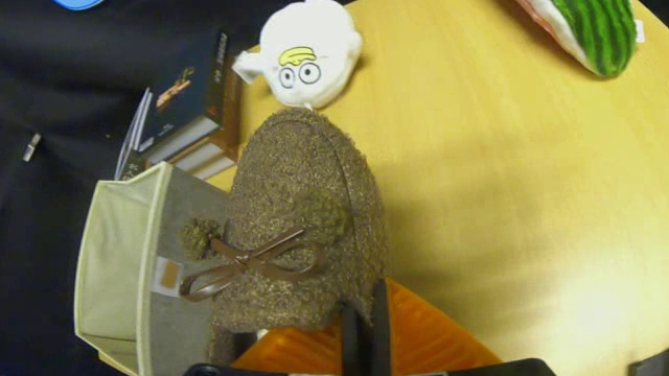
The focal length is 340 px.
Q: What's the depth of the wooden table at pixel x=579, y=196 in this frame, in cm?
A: roughly 28 cm
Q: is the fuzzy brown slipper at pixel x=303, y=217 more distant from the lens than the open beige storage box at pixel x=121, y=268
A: no
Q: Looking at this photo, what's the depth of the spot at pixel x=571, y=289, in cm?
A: roughly 26 cm
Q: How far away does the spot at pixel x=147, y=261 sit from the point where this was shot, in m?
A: roughly 0.27 m
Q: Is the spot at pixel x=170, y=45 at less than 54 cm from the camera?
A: no
